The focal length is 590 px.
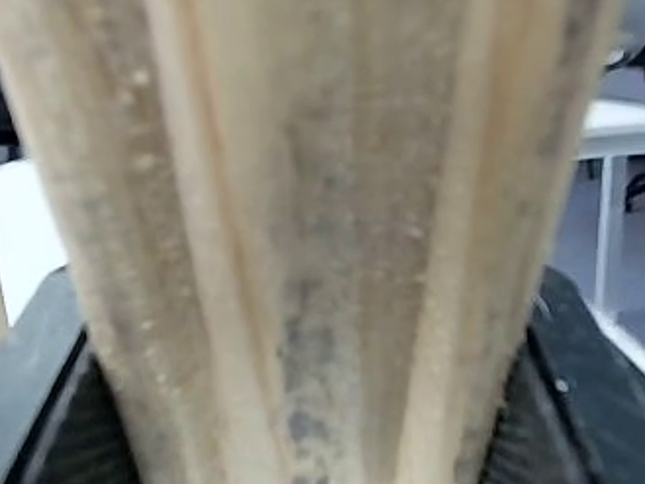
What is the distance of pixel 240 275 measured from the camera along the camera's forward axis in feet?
0.17

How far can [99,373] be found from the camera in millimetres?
63

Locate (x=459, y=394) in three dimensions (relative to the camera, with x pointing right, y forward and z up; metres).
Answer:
(0.014, 0.061, -0.016)

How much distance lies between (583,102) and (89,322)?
0.05 metres

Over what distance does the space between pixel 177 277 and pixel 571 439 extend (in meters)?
0.04

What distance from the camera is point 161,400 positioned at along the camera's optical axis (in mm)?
62

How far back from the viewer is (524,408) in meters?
0.06

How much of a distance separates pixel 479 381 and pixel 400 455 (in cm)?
1.3

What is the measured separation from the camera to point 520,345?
0.06 metres

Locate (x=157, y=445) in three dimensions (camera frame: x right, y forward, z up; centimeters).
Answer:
(-1.8, 6.6, -2.2)

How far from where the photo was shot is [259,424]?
62mm

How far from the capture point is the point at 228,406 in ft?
0.20

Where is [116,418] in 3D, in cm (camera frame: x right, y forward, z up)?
(-2.3, 6.7, -1.9)

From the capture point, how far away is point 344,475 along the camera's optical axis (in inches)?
2.61

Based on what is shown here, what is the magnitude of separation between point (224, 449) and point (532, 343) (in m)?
0.04

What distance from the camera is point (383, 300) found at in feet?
0.18

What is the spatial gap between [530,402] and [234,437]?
1.22 inches

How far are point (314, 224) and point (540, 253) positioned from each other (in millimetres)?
21
